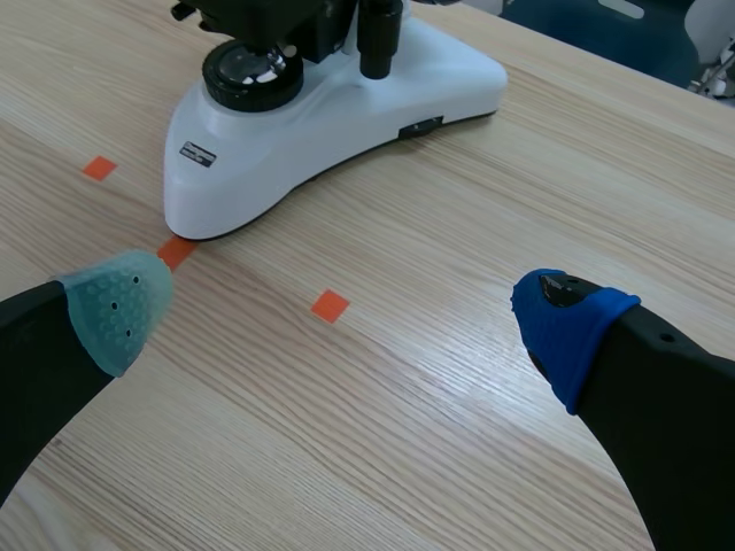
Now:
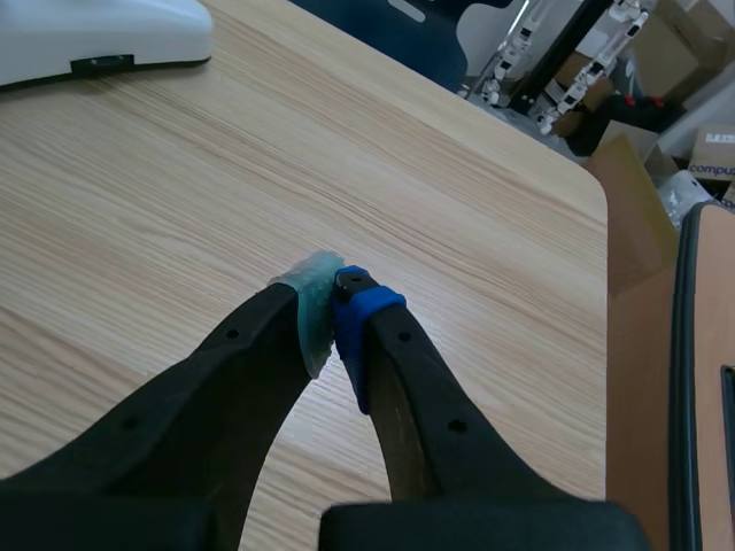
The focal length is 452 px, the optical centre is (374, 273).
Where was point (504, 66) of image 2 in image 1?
[733, 48]
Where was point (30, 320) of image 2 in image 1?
[398, 354]
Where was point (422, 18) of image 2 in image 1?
[640, 14]
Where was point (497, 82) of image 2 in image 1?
[723, 68]
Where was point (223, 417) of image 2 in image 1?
on the gripper
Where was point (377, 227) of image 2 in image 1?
[675, 269]
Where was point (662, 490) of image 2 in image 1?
out of view
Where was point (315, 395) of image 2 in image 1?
hidden
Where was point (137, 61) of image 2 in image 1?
[444, 121]
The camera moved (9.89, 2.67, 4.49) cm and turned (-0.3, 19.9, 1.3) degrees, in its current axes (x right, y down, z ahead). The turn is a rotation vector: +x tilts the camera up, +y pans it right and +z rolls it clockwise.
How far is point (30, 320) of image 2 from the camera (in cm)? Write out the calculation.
Match in image 1: (398, 354)
Lens distortion: small
With the camera's turn undone = (398, 354) rotated by (0.3, -19.9, -1.3) degrees = (239, 356)
Disparity in x = 239 − 30 = 209 px
Pixels from centre = 239 − 374 = -135 px
Depth = (focal length × move right − pixels from centre × move ahead) ÷ disparity = (452 × 9.89 − (-135) × 4.49) ÷ 209 = (4470.28 − (-606.15)) ÷ 209 = 5076.43 ÷ 209 = 24.3 cm
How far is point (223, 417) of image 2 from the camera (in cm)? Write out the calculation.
Match in image 1: it moves with the camera, so can't triangulate
Depth ≈ 7.9 cm
